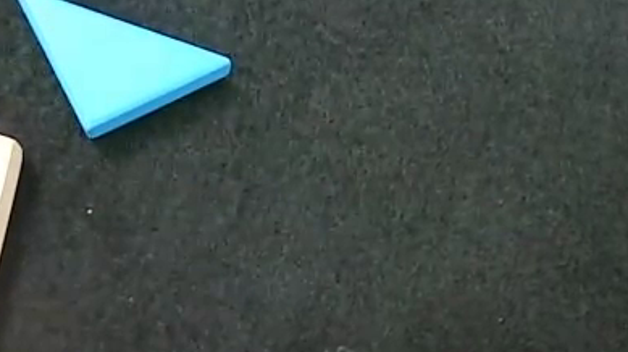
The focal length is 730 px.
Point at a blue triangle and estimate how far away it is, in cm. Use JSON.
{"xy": [118, 67], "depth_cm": 15.4}
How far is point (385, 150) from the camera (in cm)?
16.6
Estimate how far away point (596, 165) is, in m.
0.170
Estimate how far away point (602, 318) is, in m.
0.167
